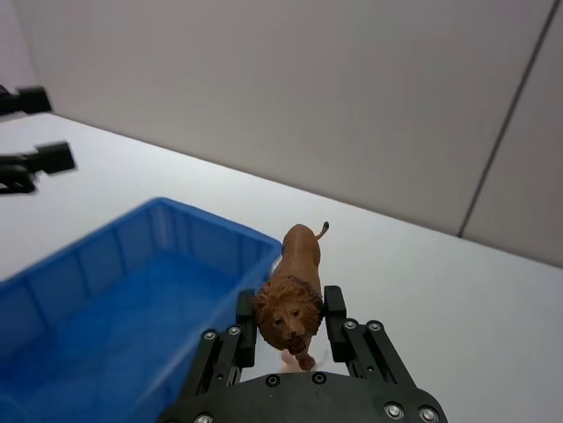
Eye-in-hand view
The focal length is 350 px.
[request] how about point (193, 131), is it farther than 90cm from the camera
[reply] no
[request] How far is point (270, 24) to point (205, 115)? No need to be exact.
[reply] approx. 21cm
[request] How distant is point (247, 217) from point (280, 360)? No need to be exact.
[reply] approx. 25cm
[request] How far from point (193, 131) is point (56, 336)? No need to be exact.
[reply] approx. 44cm
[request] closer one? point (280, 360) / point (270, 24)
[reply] point (280, 360)
